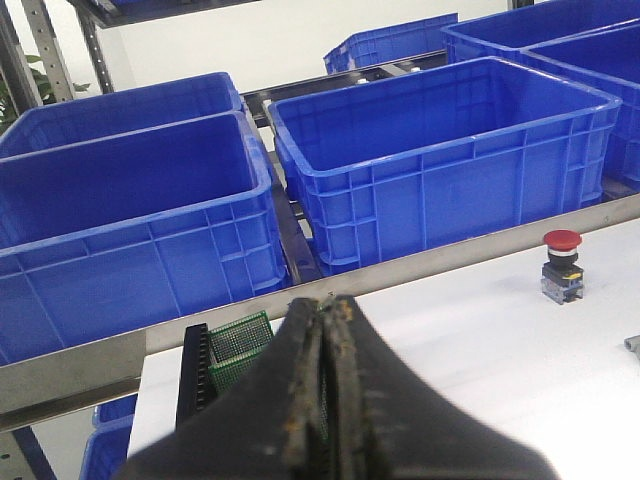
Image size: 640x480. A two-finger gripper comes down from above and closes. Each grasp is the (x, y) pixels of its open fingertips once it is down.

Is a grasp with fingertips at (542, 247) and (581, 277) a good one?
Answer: Yes

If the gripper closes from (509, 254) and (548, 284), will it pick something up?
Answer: No

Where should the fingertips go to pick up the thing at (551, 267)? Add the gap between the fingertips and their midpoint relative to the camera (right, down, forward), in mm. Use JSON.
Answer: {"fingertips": [[533, 260], [591, 263]], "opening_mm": 58, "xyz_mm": [269, 49, 551]}

